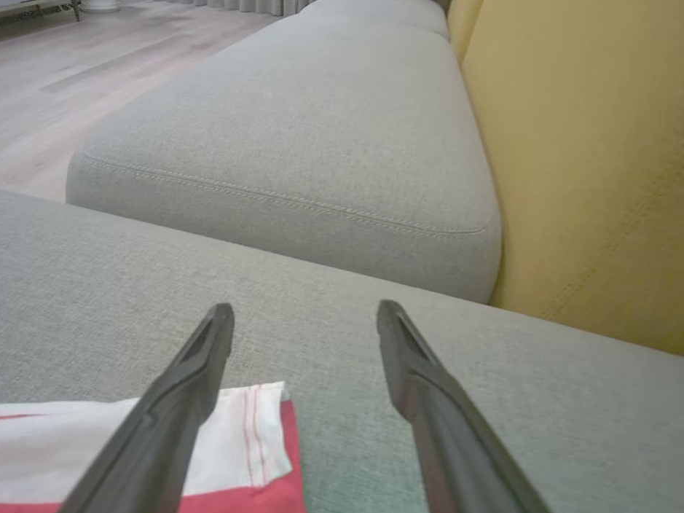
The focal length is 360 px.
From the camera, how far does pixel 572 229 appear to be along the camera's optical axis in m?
0.361

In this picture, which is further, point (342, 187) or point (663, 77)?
point (342, 187)

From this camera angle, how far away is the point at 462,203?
0.431 metres

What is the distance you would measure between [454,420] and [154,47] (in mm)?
2546

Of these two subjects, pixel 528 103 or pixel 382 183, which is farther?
pixel 528 103

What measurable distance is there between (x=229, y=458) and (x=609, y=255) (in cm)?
34.9

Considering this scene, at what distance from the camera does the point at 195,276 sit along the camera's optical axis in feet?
0.770

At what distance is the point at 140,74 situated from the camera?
1633 mm

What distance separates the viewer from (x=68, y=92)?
1391mm

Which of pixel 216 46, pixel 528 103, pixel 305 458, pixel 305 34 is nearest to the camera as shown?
pixel 305 458

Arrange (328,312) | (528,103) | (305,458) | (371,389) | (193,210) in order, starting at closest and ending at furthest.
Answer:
1. (305,458)
2. (371,389)
3. (328,312)
4. (193,210)
5. (528,103)

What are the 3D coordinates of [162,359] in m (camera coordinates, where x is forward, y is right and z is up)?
(0.174, -0.094, -0.054)

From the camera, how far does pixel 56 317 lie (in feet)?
0.599

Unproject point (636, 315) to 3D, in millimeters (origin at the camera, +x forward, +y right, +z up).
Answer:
(340, 262, -54)

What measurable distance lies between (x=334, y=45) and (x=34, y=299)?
797 mm

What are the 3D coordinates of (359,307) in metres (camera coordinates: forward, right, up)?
(0.242, 0.011, -0.034)

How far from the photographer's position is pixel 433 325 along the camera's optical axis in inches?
9.47

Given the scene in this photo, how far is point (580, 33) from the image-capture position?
1.431 ft

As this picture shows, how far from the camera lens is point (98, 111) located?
1274mm

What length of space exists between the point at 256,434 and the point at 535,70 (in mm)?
598

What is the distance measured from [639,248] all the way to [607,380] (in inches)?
5.57

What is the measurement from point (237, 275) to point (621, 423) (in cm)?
24.3

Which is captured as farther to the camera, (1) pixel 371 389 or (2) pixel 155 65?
(2) pixel 155 65
